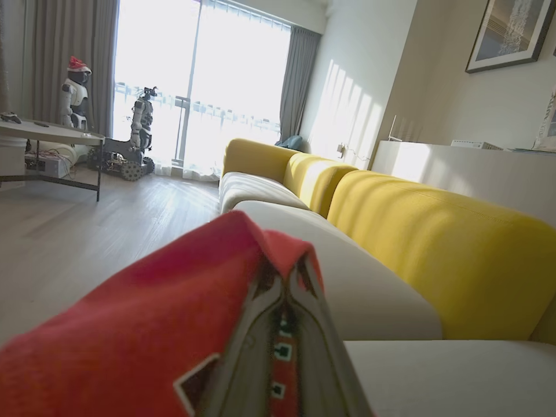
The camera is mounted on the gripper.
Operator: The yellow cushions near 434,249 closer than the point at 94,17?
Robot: Yes
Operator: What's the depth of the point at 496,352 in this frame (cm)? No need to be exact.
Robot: About 66 cm
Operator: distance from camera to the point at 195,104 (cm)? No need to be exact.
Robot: About 373 cm
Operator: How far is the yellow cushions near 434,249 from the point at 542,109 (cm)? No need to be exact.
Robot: About 104 cm
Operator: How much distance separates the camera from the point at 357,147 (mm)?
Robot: About 2285 mm
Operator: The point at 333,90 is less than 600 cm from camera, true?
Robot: Yes
